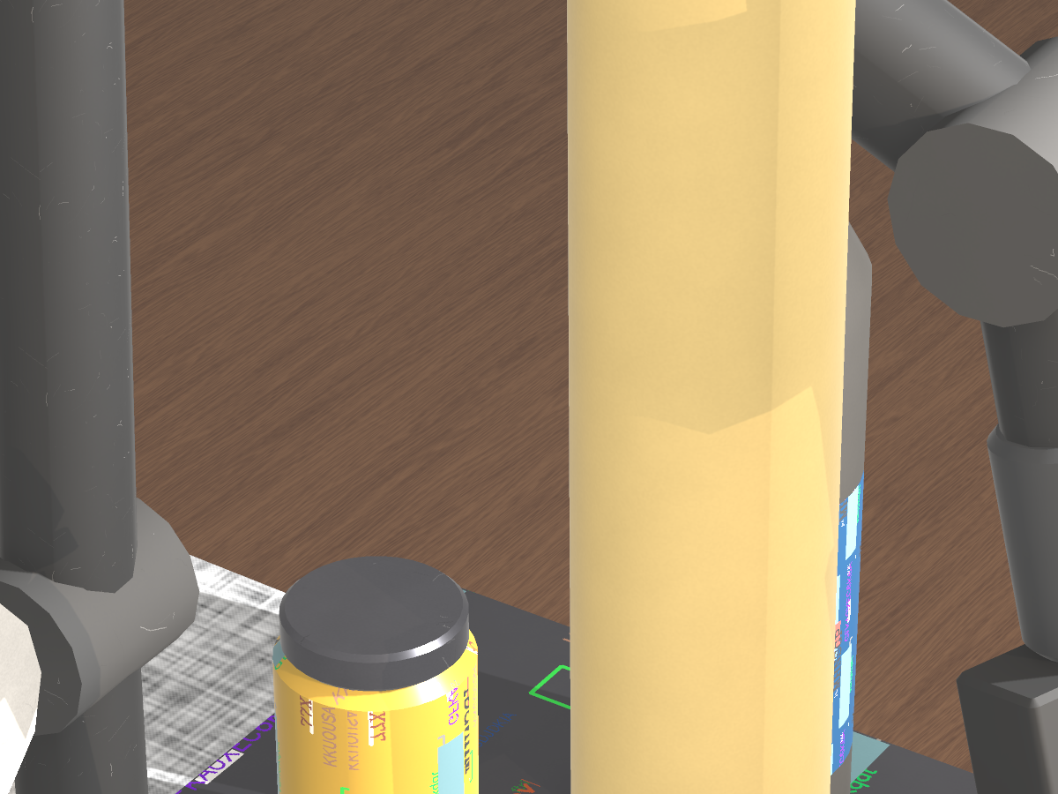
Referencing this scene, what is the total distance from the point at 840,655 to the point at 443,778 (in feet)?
0.485

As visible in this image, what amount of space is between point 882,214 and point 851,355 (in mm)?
1938

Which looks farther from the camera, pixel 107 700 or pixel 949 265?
pixel 107 700

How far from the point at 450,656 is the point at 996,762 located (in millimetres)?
314

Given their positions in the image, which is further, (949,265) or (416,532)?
(416,532)

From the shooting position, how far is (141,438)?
311.7 cm

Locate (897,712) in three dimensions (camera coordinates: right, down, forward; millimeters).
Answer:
(238, 204, 2822)

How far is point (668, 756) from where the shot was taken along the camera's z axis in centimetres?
91.7

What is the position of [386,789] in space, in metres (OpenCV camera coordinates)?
(-0.049, 0.135, 1.501)

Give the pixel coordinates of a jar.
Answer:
(376, 682)

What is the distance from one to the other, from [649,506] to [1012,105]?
1.025 ft

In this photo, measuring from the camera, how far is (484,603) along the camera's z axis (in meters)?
1.728

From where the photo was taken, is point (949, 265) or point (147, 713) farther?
point (147, 713)

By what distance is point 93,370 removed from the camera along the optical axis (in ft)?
4.538

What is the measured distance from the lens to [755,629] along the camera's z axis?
902 millimetres

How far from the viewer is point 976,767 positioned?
123.2 centimetres

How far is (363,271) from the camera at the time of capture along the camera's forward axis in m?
3.326

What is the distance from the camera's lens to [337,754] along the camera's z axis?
58.89 inches
